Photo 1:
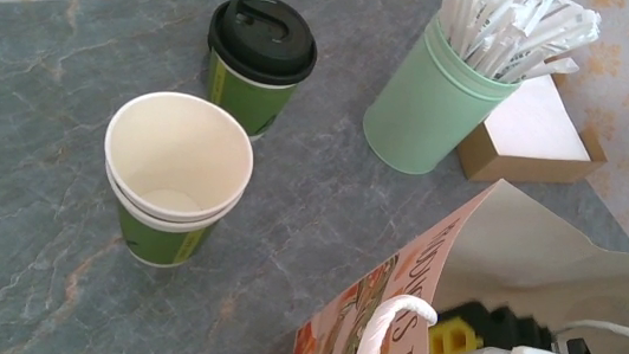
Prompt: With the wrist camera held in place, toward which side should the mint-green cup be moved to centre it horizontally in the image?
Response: Left.

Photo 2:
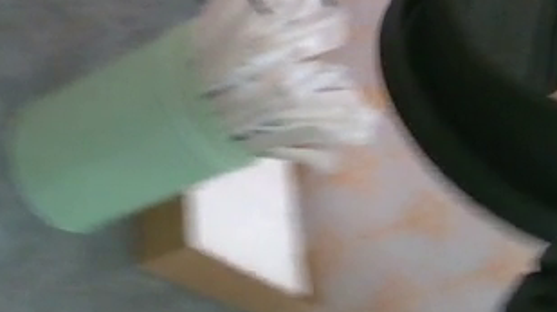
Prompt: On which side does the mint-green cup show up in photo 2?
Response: Left.

